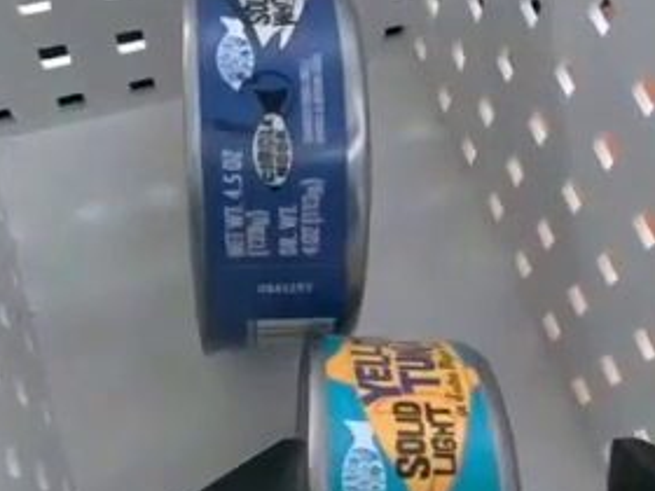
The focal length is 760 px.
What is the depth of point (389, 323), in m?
0.22
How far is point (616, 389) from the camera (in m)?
0.19
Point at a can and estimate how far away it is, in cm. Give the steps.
Pixel: (272, 45)
Edge pixels: (188, 162), (368, 154)
Size in the image = sqrt((368 - 188)^2 + (162 - 154)^2) = 180 px
Actual size: about 3.3 cm
Depth = focal length * actual size / size in the image = 760 * 3.3 / 180 = 13.9 cm
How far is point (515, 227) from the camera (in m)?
0.21
